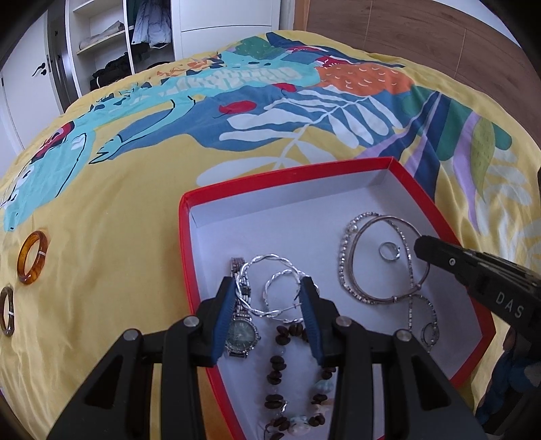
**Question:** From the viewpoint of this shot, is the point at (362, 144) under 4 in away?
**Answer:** no

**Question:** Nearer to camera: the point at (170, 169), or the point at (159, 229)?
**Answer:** the point at (159, 229)

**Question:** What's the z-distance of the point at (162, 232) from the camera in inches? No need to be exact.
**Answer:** approximately 6 in

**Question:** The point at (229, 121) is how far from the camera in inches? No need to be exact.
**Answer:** approximately 10 in

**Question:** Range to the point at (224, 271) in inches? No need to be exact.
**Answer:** approximately 6 in

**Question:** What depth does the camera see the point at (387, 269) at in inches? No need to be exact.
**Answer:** approximately 6 in

